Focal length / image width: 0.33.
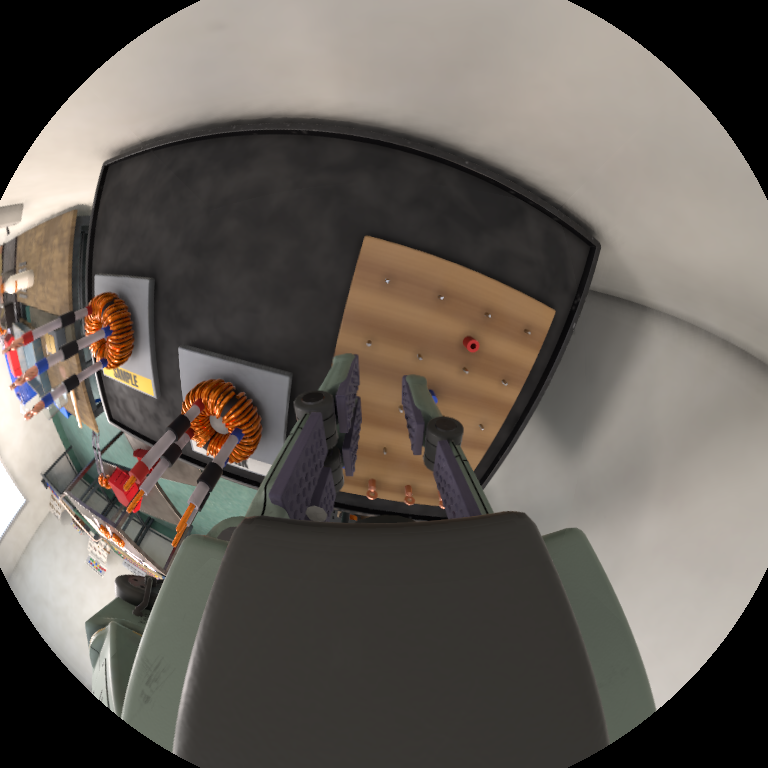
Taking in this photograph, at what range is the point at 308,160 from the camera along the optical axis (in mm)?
166

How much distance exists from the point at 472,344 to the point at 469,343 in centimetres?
1.2

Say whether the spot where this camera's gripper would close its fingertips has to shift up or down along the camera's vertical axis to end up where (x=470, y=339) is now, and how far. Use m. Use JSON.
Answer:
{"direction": "up", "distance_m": 0.053}

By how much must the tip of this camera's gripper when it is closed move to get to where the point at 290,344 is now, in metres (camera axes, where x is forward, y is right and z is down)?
(0.115, -0.094, -0.051)

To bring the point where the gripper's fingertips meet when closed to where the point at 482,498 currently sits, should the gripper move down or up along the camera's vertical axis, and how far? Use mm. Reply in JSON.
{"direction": "down", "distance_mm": 24}

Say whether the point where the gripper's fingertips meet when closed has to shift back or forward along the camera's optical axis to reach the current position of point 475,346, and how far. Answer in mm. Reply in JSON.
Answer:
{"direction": "forward", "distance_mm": 97}

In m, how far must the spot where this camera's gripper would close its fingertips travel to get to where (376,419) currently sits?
0.149

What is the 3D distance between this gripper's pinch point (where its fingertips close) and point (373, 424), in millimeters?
153

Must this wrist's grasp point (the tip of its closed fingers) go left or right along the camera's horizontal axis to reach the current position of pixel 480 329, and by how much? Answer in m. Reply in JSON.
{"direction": "right", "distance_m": 0.096}

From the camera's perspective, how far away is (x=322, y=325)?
239 mm

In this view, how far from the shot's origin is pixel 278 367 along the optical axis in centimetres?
25.8

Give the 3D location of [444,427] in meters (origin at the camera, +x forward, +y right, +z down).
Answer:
(0.096, 0.023, 0.017)

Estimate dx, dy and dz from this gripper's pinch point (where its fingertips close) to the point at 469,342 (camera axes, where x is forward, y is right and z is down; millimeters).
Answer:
(94, 80, -49)

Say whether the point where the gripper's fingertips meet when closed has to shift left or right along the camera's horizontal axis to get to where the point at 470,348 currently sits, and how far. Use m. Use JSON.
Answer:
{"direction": "right", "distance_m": 0.082}

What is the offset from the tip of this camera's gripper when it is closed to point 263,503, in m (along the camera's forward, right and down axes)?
(-0.079, -0.028, 0.018)

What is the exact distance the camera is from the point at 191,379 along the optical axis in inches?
9.76

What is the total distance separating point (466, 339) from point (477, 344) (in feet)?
0.039

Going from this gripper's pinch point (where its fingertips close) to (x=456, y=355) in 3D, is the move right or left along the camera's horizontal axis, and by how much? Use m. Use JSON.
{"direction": "right", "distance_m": 0.073}

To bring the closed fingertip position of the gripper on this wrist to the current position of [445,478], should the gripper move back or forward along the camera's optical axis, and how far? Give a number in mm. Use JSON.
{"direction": "back", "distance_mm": 52}
